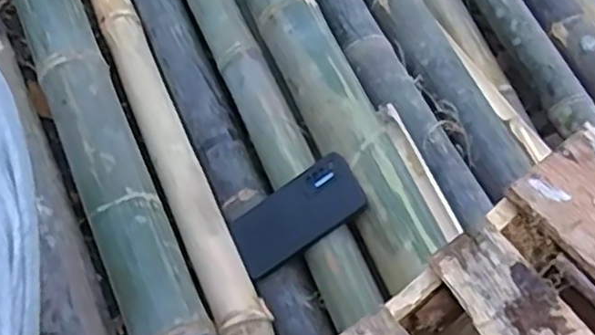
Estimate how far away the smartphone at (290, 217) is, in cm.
78.8
